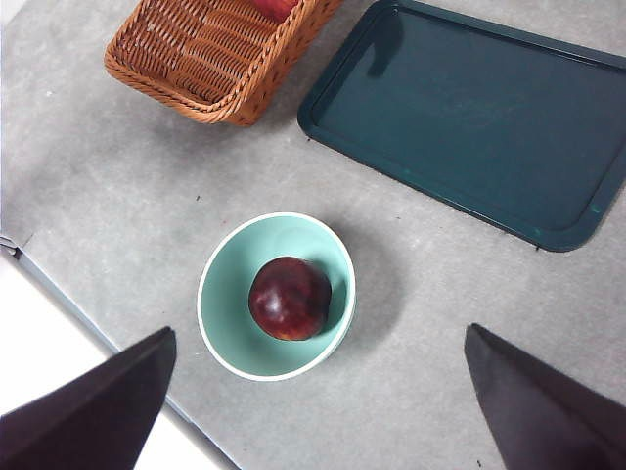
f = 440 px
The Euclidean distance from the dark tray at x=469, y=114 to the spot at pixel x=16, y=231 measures 48.8 centimeters.
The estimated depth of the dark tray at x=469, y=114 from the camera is 36.7 centimeters.
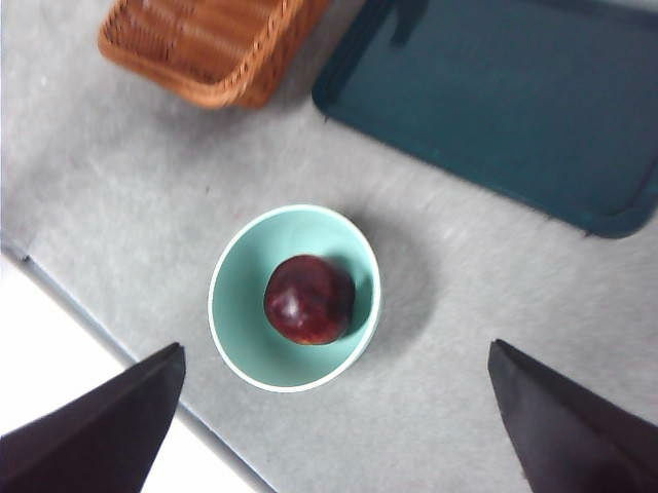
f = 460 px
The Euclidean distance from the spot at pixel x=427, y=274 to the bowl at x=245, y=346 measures 13.5 centimeters.
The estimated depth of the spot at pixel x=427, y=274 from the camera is 32.3 centimeters.
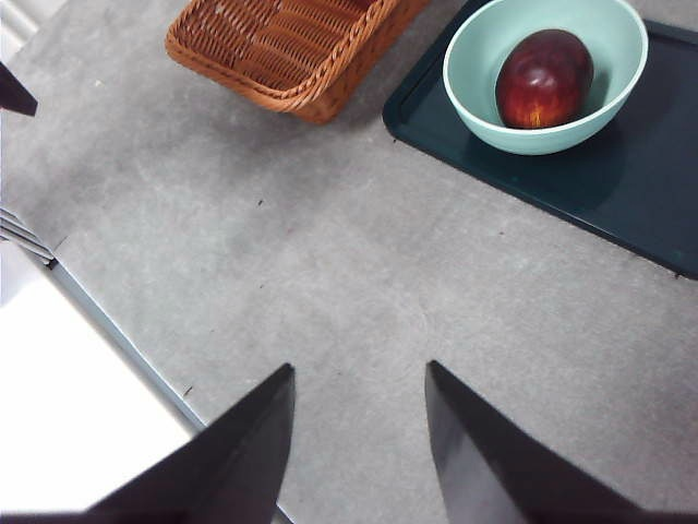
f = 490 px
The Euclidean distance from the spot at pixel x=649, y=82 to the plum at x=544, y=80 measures 9.8 centimeters.
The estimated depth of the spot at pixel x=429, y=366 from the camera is 11.7 centimeters.
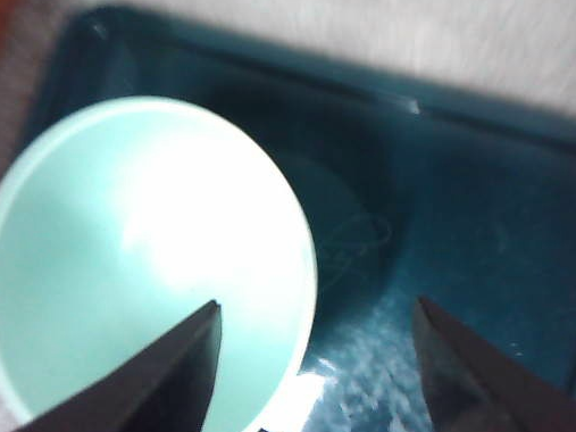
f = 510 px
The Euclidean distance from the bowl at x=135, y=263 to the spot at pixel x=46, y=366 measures 5.1 centimeters.
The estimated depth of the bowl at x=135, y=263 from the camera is 22.2 centimeters.
